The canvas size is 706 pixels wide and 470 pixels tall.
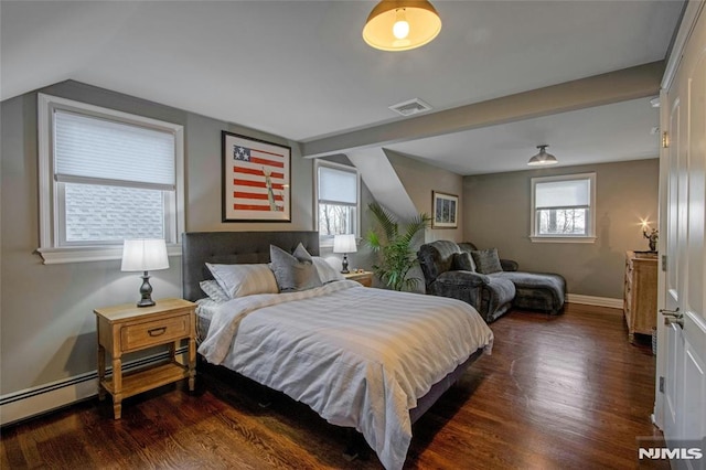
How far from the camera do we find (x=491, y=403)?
8.09ft

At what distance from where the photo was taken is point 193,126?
3.17m

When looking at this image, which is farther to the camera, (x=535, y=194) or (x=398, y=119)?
(x=535, y=194)

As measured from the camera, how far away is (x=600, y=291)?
18.3 feet

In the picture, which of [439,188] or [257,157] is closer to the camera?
[257,157]

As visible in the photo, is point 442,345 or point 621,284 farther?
point 621,284

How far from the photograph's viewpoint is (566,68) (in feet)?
7.38

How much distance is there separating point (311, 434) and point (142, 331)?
4.52 ft

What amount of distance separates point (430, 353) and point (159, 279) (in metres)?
2.35

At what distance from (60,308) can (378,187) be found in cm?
395

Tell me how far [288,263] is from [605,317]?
15.0 ft

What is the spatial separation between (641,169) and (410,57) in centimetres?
519

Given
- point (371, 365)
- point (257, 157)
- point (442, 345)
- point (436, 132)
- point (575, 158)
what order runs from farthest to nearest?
1. point (575, 158)
2. point (257, 157)
3. point (436, 132)
4. point (442, 345)
5. point (371, 365)

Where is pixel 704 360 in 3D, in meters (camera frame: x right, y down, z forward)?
(1.27, 0.45, 1.22)

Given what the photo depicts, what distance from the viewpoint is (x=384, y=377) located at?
5.57 ft

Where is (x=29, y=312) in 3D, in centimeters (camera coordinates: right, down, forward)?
(-220, 53, 229)

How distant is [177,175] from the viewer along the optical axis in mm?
3064

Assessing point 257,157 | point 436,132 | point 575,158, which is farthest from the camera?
point 575,158

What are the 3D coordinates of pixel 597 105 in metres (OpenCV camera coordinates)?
(1.73, -0.92, 2.38)

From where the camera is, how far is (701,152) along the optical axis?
129cm

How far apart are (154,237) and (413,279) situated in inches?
147

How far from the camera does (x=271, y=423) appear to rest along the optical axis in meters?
2.23

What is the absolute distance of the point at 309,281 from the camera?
3197 mm
